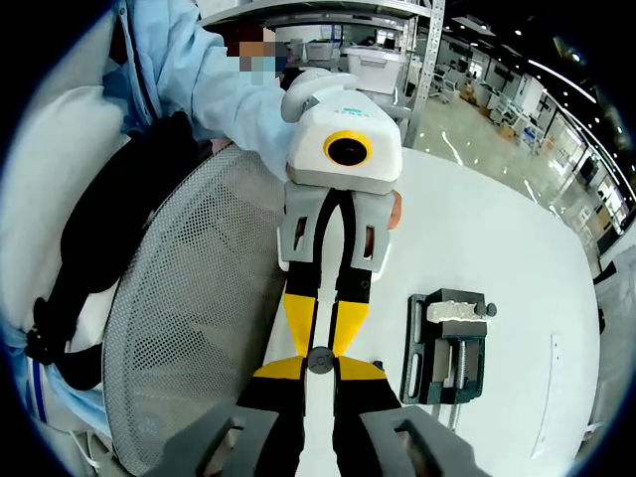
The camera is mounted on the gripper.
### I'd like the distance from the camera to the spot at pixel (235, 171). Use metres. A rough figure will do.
0.24 m

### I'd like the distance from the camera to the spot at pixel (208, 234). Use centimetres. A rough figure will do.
22 cm

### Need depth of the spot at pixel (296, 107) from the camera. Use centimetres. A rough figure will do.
11 cm

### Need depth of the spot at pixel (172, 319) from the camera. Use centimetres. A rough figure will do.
17 cm

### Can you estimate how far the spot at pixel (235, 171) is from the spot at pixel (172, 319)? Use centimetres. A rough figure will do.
19 cm

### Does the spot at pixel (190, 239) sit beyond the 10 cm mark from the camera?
yes

